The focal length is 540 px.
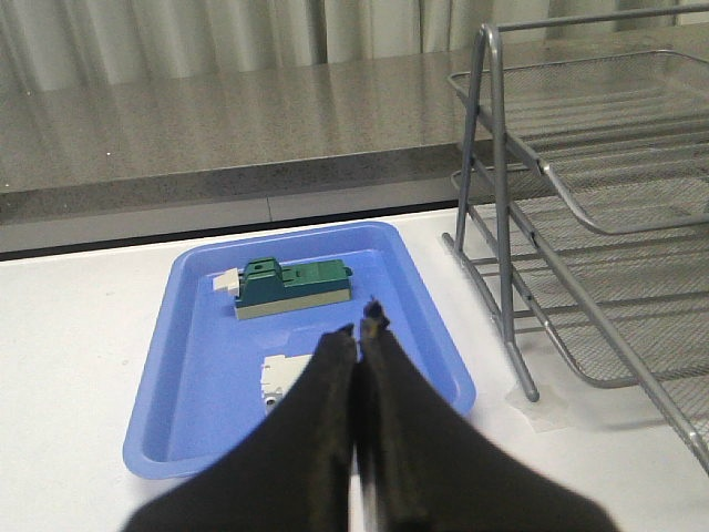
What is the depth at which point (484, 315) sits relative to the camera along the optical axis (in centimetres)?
54.7

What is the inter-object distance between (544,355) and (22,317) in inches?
21.84

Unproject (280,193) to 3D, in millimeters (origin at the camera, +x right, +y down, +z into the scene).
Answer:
(-100, -64, 729)

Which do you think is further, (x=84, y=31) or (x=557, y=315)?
(x=84, y=31)

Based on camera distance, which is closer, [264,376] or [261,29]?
[264,376]

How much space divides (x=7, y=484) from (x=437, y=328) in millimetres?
363

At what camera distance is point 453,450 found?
7.1 centimetres

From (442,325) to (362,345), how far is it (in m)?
0.389

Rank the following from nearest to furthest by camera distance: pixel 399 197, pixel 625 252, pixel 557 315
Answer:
pixel 557 315, pixel 625 252, pixel 399 197

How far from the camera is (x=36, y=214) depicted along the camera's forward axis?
2.327 ft

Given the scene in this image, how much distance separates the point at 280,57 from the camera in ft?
4.025

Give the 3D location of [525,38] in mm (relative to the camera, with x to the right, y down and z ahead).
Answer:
(389, -464, 1250)

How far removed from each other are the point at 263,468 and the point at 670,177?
47.1cm

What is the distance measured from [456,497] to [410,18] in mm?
1241

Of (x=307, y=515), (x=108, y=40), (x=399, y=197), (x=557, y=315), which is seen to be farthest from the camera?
(x=108, y=40)

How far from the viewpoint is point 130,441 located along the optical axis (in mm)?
403

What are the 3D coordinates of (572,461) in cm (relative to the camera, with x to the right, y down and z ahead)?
(15.5, 15.8, 39.3)

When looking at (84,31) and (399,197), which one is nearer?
(399,197)

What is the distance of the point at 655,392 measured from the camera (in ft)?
0.900

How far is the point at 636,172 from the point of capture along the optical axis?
1.503ft

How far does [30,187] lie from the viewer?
696 mm

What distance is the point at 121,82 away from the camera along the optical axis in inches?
47.51

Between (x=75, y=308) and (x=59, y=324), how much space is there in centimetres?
2.7
